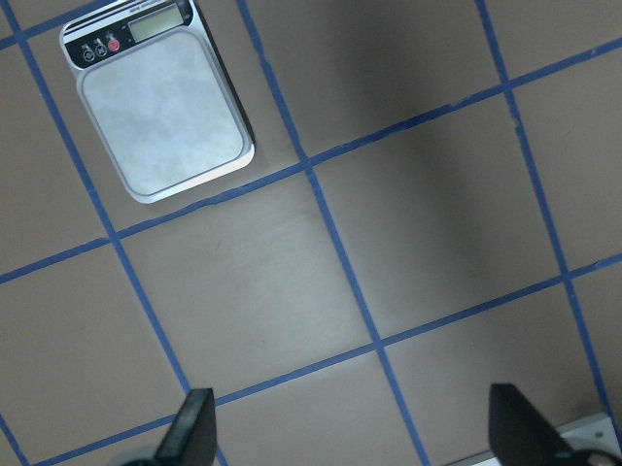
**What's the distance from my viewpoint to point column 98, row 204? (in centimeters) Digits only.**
51.8

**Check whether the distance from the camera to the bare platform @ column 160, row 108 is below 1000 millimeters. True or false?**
true

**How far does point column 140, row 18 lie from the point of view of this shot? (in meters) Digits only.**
0.465

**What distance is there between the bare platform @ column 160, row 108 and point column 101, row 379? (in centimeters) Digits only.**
33.6

